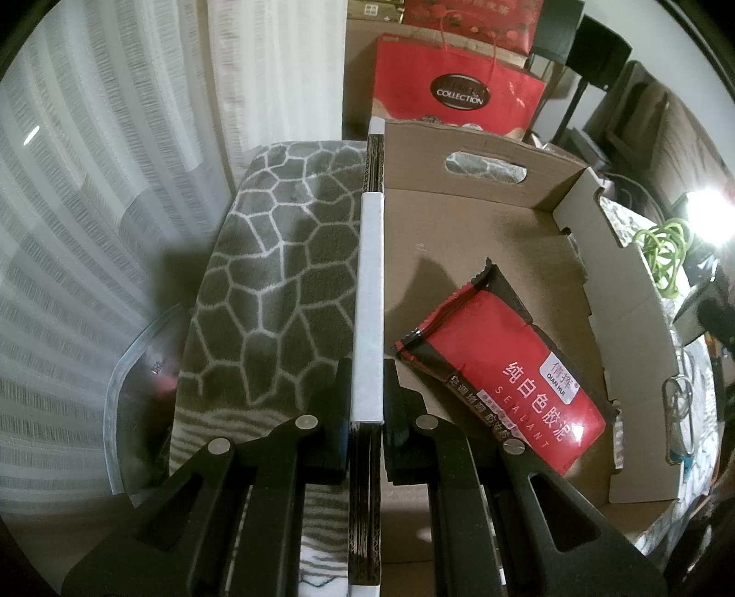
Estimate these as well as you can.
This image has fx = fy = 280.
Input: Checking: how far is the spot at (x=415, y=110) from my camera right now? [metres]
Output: 0.458 m
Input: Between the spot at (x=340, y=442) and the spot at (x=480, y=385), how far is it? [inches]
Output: 2.5 in
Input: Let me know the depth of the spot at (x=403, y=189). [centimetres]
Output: 20.5 cm
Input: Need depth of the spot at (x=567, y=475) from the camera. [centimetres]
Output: 11.1 cm
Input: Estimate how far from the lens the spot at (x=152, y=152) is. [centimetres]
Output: 18.2 cm
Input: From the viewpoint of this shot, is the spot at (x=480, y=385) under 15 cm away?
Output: Yes
